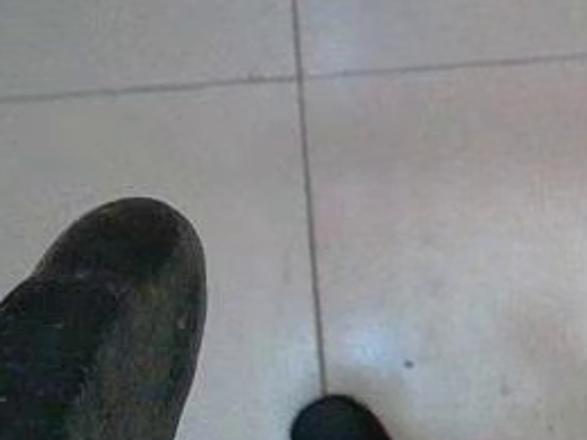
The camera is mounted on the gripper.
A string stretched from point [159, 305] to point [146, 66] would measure 635 millimetres.
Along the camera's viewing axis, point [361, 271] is 673 millimetres out.
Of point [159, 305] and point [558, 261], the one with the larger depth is point [558, 261].
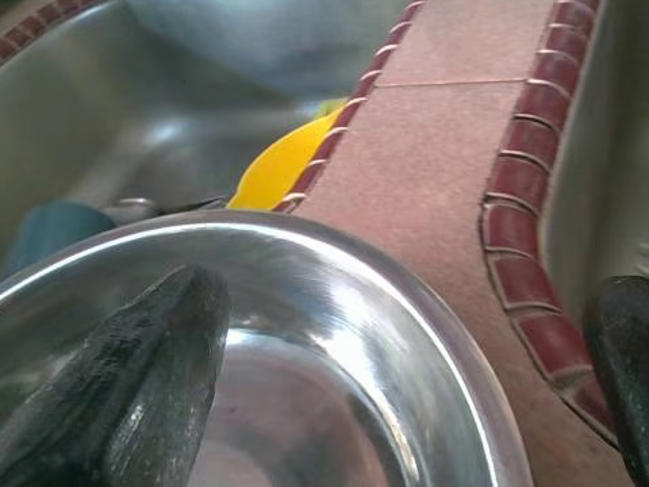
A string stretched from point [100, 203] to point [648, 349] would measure 551 millimetres.
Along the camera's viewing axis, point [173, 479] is 76 millimetres out.
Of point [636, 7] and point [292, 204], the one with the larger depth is point [636, 7].
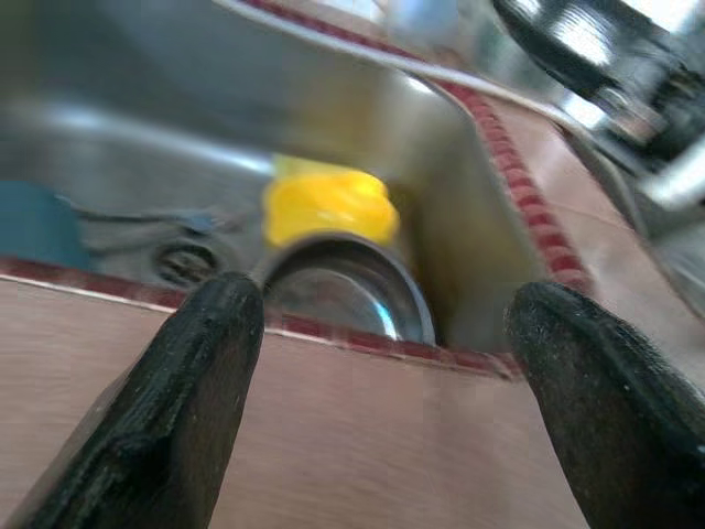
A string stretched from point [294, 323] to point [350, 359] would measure 21 millimetres.
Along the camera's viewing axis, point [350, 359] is 135 millimetres out.
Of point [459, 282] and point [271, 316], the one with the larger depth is point [459, 282].
